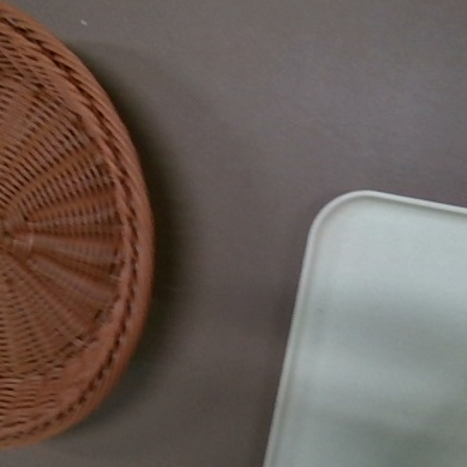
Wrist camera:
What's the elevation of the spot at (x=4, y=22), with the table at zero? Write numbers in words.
Two inches.

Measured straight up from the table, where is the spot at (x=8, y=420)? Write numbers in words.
Two inches.

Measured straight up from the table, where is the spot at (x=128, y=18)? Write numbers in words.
Zero inches.

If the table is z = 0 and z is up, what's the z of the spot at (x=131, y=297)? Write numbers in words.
Two inches.

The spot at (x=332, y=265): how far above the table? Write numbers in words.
Zero inches.

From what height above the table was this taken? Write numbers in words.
Fourteen inches.

